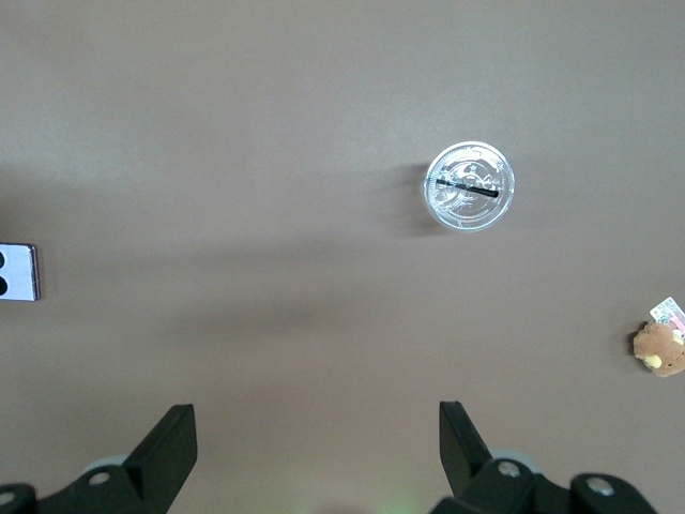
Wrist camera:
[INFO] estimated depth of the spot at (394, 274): 612 mm.
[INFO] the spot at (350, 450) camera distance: 668 mm.
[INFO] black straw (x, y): (469, 187)
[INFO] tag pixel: (669, 313)
